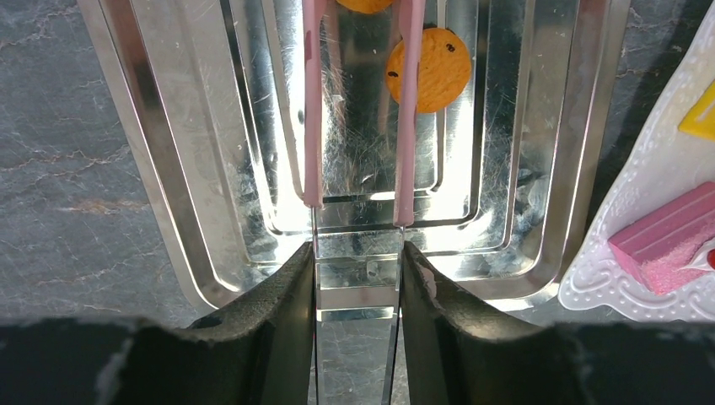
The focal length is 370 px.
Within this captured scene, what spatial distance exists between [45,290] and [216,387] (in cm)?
29.4

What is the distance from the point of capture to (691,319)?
238 mm

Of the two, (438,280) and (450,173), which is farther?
(450,173)

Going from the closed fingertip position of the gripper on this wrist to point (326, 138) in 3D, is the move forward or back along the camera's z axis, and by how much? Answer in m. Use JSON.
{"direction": "forward", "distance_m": 0.058}

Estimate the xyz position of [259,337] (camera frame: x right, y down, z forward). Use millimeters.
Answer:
(-17, 22, 61)

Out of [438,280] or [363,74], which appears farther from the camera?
[363,74]

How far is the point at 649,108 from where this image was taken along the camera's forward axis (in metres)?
0.20

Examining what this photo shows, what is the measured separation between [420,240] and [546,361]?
0.656 feet

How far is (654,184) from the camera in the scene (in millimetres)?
214

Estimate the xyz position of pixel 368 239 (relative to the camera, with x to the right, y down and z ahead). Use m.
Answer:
(0.003, 0.023, 0.235)

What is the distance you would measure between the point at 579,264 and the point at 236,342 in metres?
0.23

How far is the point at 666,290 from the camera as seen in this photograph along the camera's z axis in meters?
0.21

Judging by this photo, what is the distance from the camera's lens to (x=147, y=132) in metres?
0.20

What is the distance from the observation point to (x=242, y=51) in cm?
18.9

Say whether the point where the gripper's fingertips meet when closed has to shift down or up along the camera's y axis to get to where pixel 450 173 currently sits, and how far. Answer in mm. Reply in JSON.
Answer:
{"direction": "up", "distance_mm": 37}

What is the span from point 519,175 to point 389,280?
10.8cm

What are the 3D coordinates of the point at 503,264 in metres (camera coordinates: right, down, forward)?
(0.094, 0.041, 0.244)

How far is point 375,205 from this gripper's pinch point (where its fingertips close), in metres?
0.08

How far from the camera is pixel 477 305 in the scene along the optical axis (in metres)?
0.08

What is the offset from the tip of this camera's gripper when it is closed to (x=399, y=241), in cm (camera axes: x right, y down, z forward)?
(2.5, 0.6, 8.7)

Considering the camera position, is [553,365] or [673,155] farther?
[673,155]

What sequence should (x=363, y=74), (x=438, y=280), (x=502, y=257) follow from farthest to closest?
(x=502, y=257)
(x=363, y=74)
(x=438, y=280)

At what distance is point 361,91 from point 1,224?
24.7 cm

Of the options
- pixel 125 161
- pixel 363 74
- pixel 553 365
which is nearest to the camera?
pixel 553 365

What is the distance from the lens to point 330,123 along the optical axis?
204 millimetres

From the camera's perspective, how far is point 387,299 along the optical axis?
25.3 centimetres

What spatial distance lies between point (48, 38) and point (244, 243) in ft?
0.49
